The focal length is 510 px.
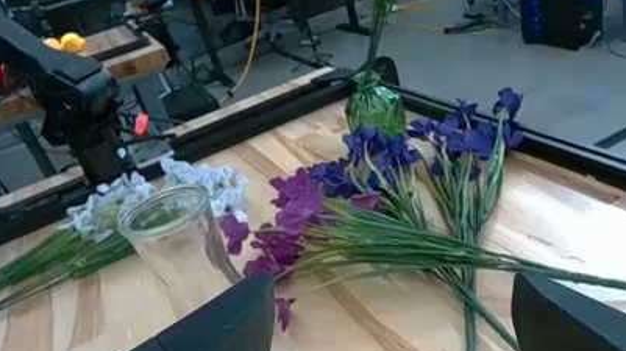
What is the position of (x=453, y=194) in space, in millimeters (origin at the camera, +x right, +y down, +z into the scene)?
(121, 16, 427)

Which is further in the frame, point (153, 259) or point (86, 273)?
point (86, 273)

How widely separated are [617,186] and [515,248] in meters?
0.113

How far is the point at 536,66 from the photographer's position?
2.876 m

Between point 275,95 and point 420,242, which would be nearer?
point 420,242

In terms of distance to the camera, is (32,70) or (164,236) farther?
(32,70)

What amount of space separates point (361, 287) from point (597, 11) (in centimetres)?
321.8

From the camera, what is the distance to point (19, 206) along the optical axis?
661 millimetres

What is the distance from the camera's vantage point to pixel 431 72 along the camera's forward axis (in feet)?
10.709

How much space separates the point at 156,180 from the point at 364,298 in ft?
1.278

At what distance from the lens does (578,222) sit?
36.9 cm

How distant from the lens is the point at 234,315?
80 mm

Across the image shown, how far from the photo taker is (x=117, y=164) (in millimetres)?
652

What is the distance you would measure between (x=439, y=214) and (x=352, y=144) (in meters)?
0.127

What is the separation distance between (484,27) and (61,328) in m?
3.892

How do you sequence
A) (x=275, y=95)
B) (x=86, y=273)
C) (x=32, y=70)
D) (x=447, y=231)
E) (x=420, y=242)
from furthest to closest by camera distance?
(x=275, y=95)
(x=32, y=70)
(x=86, y=273)
(x=447, y=231)
(x=420, y=242)

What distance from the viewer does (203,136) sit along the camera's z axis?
71.7cm

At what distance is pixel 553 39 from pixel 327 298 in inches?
127.60

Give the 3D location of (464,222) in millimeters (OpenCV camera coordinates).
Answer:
(119, 37, 390)

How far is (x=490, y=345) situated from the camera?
293 millimetres

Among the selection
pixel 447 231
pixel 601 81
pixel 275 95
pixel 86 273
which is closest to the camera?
pixel 447 231

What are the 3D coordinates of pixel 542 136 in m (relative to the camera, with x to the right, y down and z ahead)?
(0.218, -0.038, 0.468)

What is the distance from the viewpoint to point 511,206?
1.343 feet
